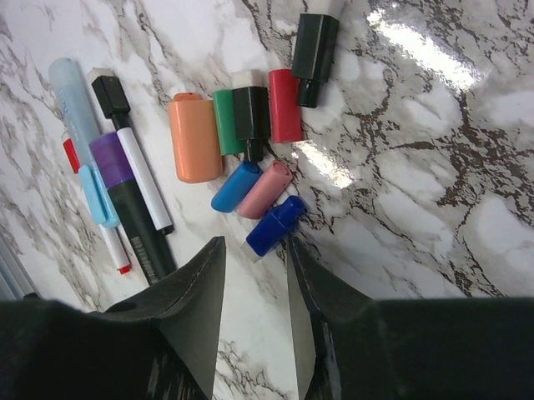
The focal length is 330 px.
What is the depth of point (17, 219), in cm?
34.8
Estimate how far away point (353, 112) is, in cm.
13.1
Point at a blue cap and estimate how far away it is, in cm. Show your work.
Pixel: (238, 185)
Opposite edges: (218, 210), (255, 163)
Span in pixels = sqrt((255 - 218)^2 + (210 - 163)^2) = 60 px
Real span ≈ 3.1 cm
Distance from the camera = focal length * real span / span in pixels = 330 * 3.1 / 60 = 17.1 cm
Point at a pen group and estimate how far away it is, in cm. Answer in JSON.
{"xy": [230, 124], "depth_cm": 15.5}
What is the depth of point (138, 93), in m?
0.198
